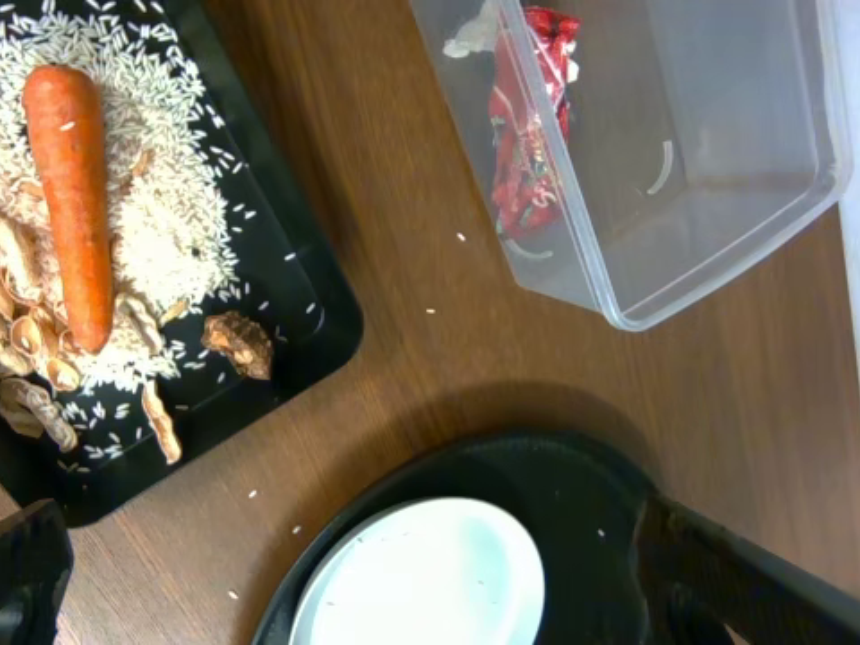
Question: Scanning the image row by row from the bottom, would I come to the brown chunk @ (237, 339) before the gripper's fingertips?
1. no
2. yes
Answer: 1. no

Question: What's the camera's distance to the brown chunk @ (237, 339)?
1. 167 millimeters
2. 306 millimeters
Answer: 2. 306 millimeters

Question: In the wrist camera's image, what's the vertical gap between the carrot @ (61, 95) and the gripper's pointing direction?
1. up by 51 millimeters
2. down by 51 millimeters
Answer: 1. up by 51 millimeters

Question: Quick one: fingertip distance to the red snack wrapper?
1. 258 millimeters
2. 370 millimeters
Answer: 1. 258 millimeters

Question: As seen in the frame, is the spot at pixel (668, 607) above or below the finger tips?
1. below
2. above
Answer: 1. below

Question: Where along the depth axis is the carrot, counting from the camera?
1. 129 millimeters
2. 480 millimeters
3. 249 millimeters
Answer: 3. 249 millimeters

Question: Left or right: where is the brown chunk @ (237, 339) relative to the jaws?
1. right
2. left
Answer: 2. left

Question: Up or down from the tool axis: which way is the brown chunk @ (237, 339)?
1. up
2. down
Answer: 2. down

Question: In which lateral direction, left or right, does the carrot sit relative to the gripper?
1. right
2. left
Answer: 2. left

